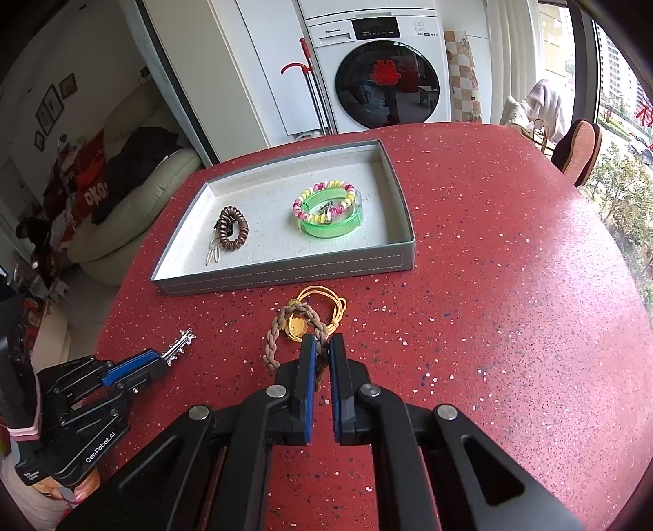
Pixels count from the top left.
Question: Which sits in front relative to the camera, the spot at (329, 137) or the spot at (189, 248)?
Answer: spot at (189, 248)

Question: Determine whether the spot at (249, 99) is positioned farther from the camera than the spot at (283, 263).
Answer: yes

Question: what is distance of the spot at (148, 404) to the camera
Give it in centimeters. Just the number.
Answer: 19.8

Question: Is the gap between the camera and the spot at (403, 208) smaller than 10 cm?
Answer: no

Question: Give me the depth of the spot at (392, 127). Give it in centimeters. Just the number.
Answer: 41.0

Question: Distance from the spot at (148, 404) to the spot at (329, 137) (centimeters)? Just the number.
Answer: 52.2

